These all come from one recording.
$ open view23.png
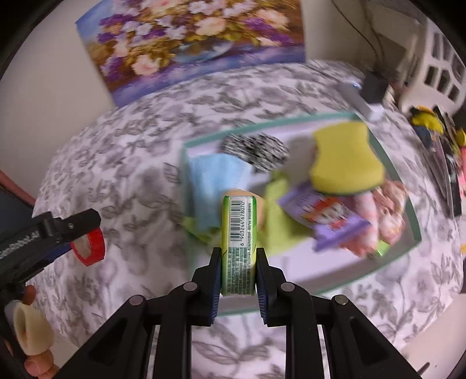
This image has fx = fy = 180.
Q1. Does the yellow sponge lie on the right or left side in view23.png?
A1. Right

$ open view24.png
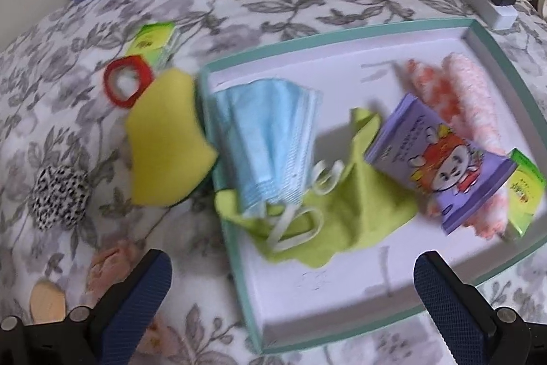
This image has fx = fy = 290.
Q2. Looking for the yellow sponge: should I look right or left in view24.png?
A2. Left

